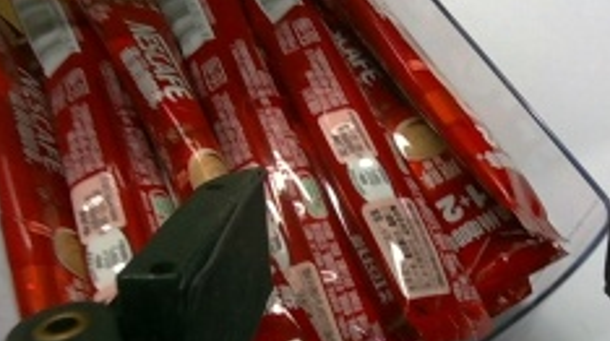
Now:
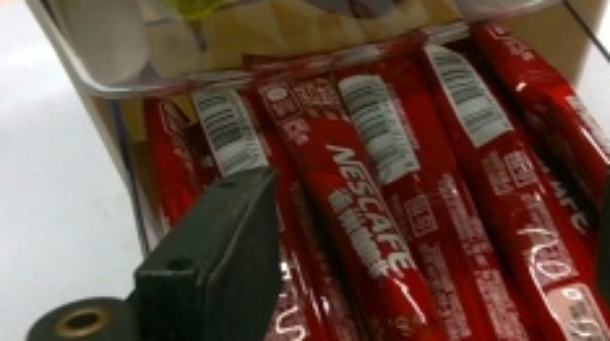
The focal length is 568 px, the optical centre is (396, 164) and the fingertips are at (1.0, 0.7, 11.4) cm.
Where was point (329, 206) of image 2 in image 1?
[122, 63]
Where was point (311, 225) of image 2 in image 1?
[117, 90]
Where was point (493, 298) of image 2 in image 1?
[274, 128]
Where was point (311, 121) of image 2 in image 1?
[115, 6]
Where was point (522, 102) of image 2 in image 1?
out of view
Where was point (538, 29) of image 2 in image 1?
out of view
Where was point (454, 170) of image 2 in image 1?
[248, 37]
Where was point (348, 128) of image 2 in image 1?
[154, 15]
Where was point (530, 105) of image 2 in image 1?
out of view
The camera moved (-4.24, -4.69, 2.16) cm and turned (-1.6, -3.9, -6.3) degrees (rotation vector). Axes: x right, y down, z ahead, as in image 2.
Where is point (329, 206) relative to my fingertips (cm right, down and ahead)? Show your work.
In image 1: (122, 63)
Lens distortion: small
Without the rotation = (122, 63) rotated by (1.6, 3.9, 6.3) degrees = (180, 23)
Shift in y = 23 - 206 = -183 px
Pixels from centre = 23 - 164 = -141 px
Depth = (focal length * move down - pixels from centre * move ahead) / shift = (568 * (-4.69) - (-141) * 2.16) / (-183) = (-2663.92 - (-304.56)) / (-183) = -2359.36 / (-183) = 12.9 cm
Right of the camera = (x - centre x) * depth / focal length = (329 - 396) * 12.9 / 568 = -1.5 cm
Down from the camera = (y - centre y) * depth / focal length = (206 - 164) * 12.9 / 568 = 1.0 cm
From the fingertips = (right, down, depth) - fingertips = (-1.5, 1.0, 12.9) - (1.0, 0.7, 11.4) = (-2.5, 0.3, 1.5) cm
Is that point where the fingertips would close? maybe
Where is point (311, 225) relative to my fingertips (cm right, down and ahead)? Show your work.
In image 1: (117, 90)
Lens distortion: small
Without the rotation = (117, 90) rotated by (1.6, 3.9, 6.3) degrees = (173, 49)
Shift in y = 49 - 225 = -176 px
Pixels from centre = 49 - 164 = -115 px
Depth = (focal length * move down - pixels from centre * move ahead) / shift = (568 * (-4.69) - (-115) * 2.16) / (-176) = (-2663.92 - (-248.4)) / (-176) = -2415.52 / (-176) = 13.7 cm
Right of the camera = (x - centre x) * depth / focal length = (311 - 396) * 13.7 / 568 = -2.1 cm
Down from the camera = (y - centre y) * depth / focal length = (225 - 164) * 13.7 / 568 = 1.5 cm
From the fingertips = (right, down, depth) - fingertips = (-2.1, 1.5, 13.7) - (1.0, 0.7, 11.4) = (-3.1, 0.8, 2.3) cm
Is that point where the fingertips would close? no
